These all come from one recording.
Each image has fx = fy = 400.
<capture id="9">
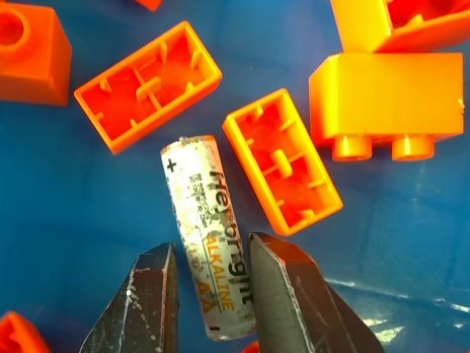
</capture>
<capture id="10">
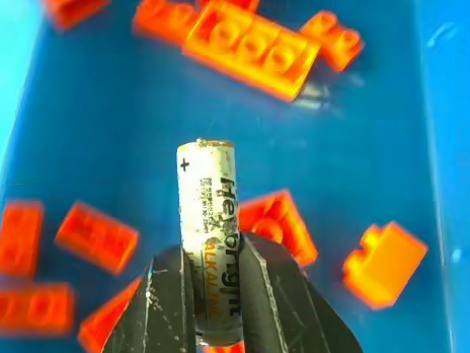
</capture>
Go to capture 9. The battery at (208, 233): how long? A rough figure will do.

I make the battery at (208, 233) about 5 cm.

